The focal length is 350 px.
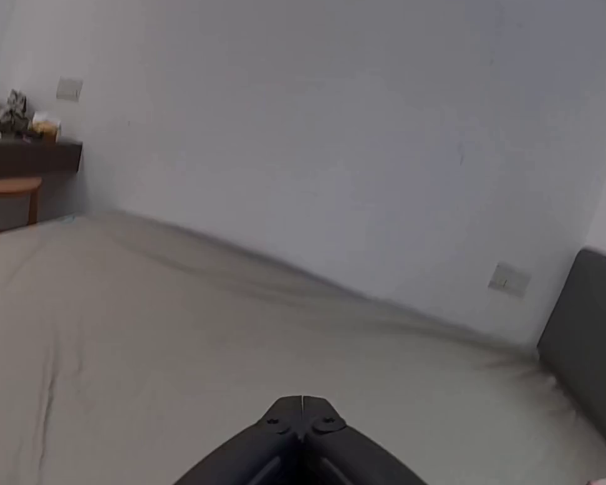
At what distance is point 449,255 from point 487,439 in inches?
30.72

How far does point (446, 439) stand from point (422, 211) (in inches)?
33.98

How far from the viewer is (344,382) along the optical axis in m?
0.779

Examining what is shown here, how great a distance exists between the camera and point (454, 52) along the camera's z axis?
1159 mm

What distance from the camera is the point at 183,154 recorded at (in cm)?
139.6

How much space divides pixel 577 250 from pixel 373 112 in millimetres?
1046

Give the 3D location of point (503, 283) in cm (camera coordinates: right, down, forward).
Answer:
(82.6, 16.5, 130.2)

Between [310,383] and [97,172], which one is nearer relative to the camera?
[310,383]

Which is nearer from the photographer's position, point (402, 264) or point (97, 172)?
point (402, 264)

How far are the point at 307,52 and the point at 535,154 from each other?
38.66 inches

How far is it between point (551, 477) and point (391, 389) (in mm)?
463

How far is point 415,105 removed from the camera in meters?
1.228

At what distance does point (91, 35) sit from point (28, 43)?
511 mm

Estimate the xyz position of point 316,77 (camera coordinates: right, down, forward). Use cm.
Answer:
(5.0, -63.0, 126.0)

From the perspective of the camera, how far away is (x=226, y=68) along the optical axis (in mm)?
1299

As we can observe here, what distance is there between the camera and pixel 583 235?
3.949ft

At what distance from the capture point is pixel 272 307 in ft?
3.445

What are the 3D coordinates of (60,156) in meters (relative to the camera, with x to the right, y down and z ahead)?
(-1.098, -0.394, 1.332)

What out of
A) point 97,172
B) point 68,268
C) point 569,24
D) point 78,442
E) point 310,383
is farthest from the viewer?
point 97,172

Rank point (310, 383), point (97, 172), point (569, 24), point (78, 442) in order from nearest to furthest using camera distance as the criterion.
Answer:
point (78, 442), point (310, 383), point (569, 24), point (97, 172)

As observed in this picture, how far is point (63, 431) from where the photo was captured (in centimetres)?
40.2

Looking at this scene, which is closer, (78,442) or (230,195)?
(78,442)

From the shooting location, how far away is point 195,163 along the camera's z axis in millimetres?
1397
